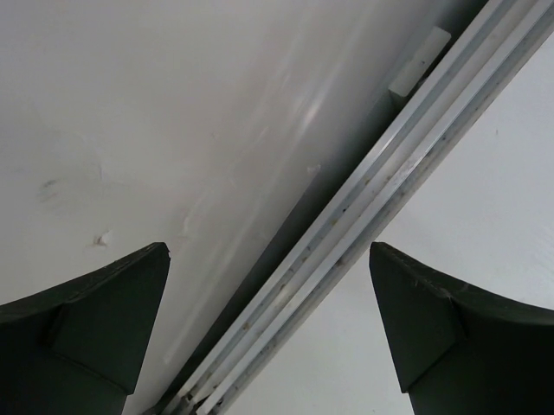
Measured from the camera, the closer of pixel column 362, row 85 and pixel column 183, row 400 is pixel column 362, row 85.
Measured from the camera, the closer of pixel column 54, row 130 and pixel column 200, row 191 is pixel column 54, row 130.
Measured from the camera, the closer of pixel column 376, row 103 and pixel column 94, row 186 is pixel column 94, row 186.
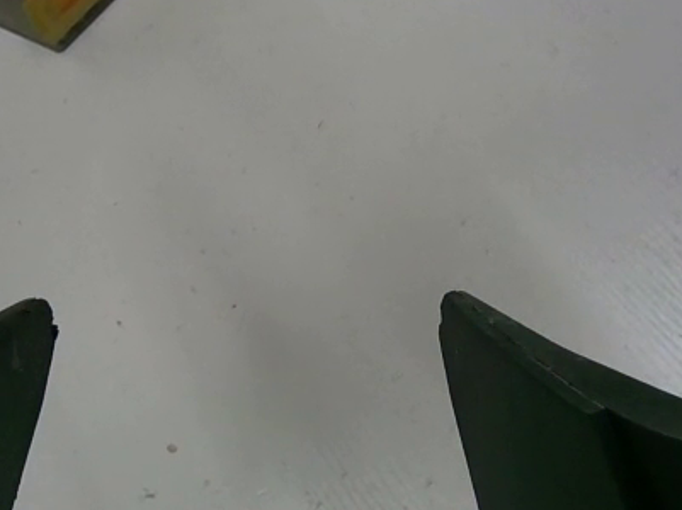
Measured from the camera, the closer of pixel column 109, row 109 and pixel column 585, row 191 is pixel column 585, row 191.
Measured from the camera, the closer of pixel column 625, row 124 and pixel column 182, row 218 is pixel column 625, row 124.
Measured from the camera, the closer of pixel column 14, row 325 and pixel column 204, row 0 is pixel column 14, row 325.
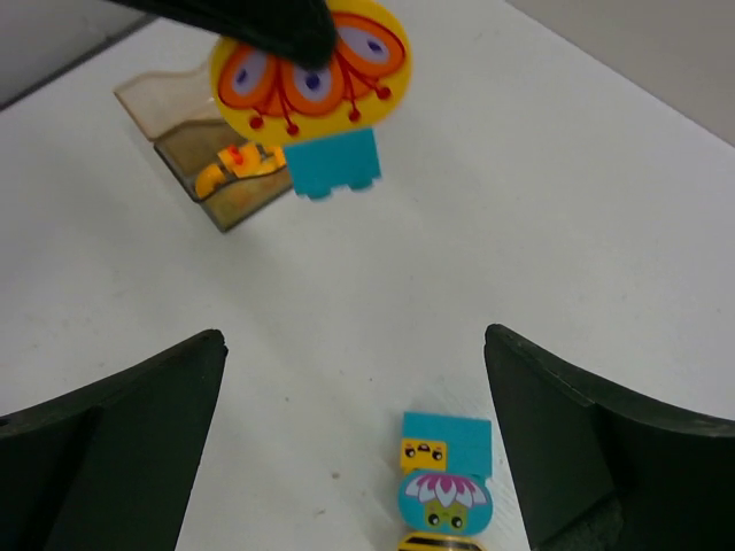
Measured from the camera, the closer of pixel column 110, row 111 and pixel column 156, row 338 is pixel column 156, row 338.
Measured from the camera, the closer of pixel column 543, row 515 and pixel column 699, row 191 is pixel column 543, row 515.
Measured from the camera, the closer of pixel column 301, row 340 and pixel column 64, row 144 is pixel column 301, row 340.
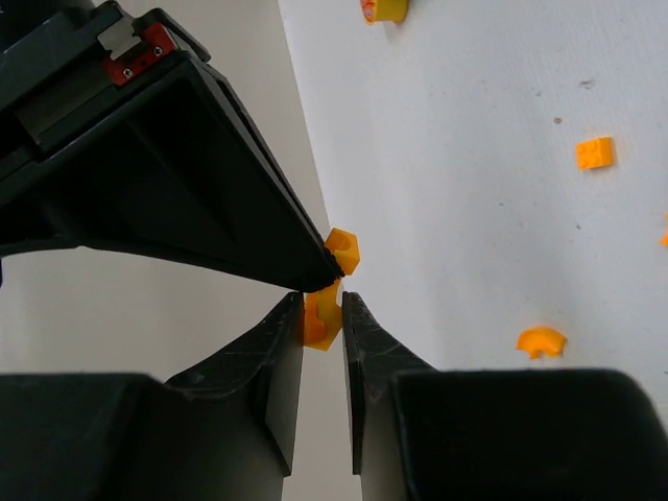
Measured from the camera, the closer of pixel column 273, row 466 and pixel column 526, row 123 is pixel column 273, row 466.
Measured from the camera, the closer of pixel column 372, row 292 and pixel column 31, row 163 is pixel column 31, row 163.
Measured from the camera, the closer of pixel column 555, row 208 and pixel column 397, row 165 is pixel column 555, row 208.
